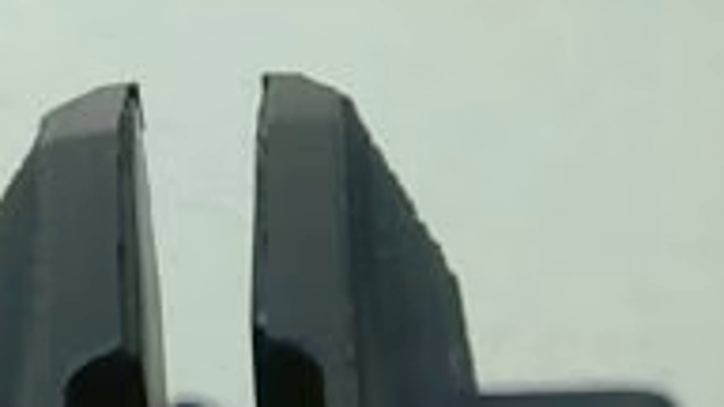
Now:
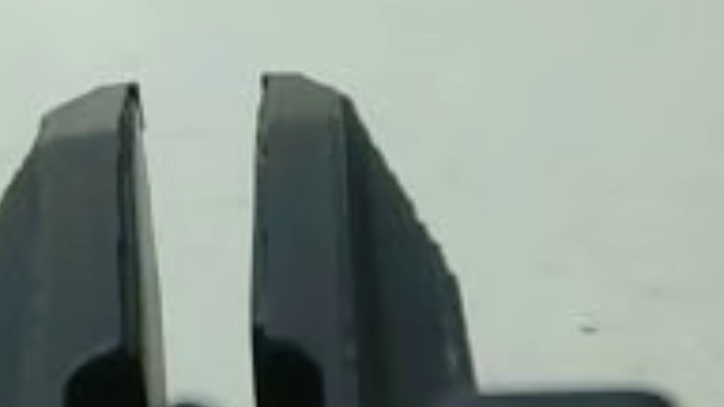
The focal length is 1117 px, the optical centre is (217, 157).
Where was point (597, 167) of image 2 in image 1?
[549, 248]
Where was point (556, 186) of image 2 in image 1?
[510, 258]
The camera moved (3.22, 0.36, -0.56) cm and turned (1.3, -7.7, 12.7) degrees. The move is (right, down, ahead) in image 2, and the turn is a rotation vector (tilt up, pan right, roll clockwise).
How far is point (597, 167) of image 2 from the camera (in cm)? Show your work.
Same point in image 1: (549, 248)
Lens distortion: small
Corrected for the turn = (549, 248) rotated by (-1.3, 7.7, -12.7) degrees = (735, 182)
Parallax in x = 735 - 597 = 138 px
Pixels from centre = 735 - 217 = 518 px
Depth = (focal length * move right - pixels from centre * move ahead) / parallax = (1117 * 3.22 - 518 * (-0.56)) / 138 = (3596.74 - (-290.08)) / 138 = 3886.82 / 138 = 28.2 cm
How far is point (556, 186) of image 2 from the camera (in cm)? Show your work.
Same point in image 1: (510, 258)
Lens distortion: small
Corrected for the turn = (510, 258) rotated by (-1.3, 7.7, -12.7) degrees = (696, 201)
Parallax in x = 696 - 556 = 140 px
Pixels from centre = 696 - 217 = 479 px
Depth = (focal length * move right - pixels from centre * move ahead) / parallax = (1117 * 3.22 - 479 * (-0.56)) / 140 = (3596.74 - (-268.24)) / 140 = 3864.98 / 140 = 27.6 cm
